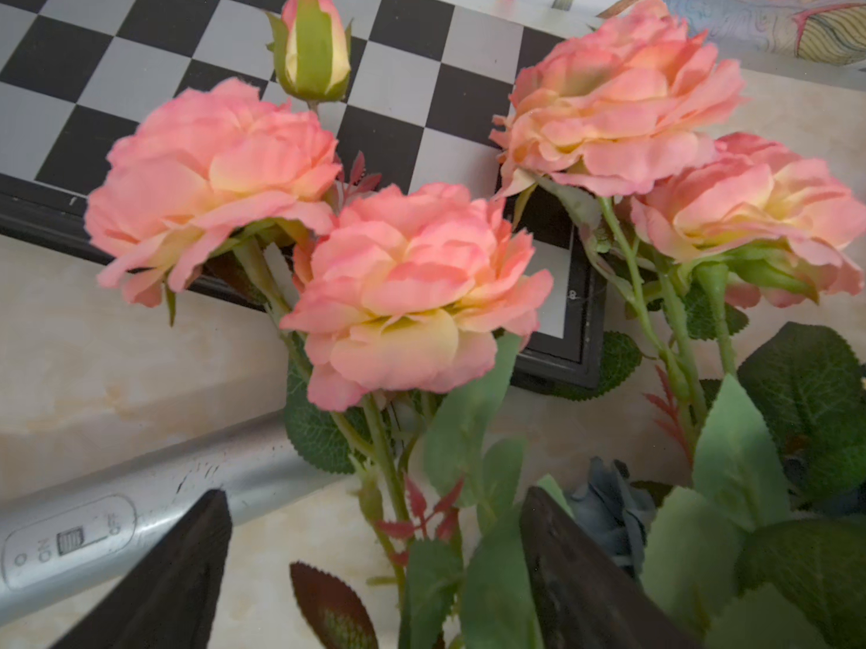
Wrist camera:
(1) To centre the chessboard seen at x=123, y=67 in a zoomed-in view, which direction should the image itself be dragged, right or left?
Solution: Right.
(2) Is the strip of image to the left of the chessboard seen at x=123, y=67 wider than the strip to its right?
Solution: No.
